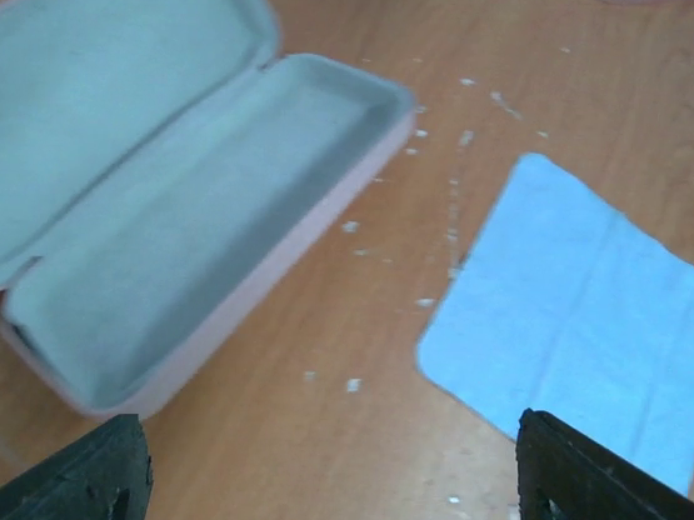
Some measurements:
in-plane offset from the gripper axis to the case at <134, 169>: left by 3 in and up by 1 in
sideways alignment to the lid at <65, 79>: left by 4 in
EE vertical move in image to aim at the lid at <65, 79>: up
the light-blue cloth at <570, 316> left/right of gripper: right
depth reading for the case at <134, 169>: 7 in
